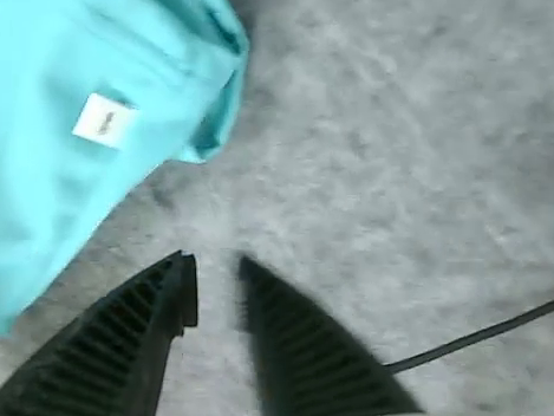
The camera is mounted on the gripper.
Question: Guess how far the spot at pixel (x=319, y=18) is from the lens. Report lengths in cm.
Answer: It's roughly 18.9 centimetres from the lens.

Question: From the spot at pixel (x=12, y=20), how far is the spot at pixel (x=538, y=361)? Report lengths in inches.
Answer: It's about 9.6 inches.

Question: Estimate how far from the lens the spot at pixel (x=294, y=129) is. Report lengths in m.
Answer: It's 0.205 metres away.

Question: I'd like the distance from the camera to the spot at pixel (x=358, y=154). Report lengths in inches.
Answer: I'd say 8.1 inches.

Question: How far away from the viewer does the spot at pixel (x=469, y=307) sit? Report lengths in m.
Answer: 0.228 metres.

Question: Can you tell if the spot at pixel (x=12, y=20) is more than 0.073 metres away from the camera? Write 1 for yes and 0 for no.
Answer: 1

